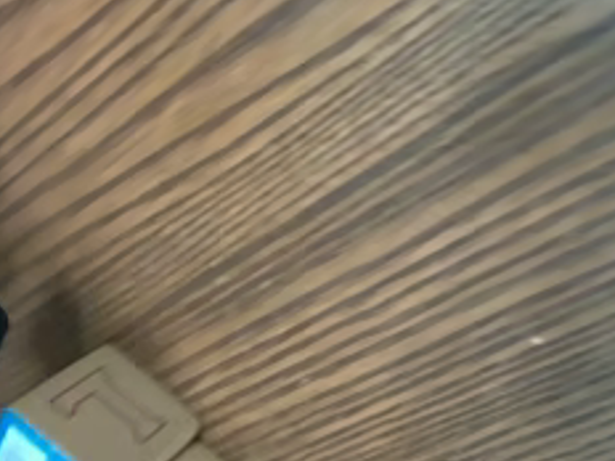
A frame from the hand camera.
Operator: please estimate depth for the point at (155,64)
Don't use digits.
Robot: Eighteen centimetres.
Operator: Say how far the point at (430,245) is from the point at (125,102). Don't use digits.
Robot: Seven centimetres.
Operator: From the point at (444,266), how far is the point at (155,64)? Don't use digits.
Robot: Seven centimetres.
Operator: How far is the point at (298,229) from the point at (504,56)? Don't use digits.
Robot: Six centimetres.
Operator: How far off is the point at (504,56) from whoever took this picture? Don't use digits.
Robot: Fourteen centimetres.
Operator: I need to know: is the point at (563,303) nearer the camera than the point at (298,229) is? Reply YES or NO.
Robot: YES.
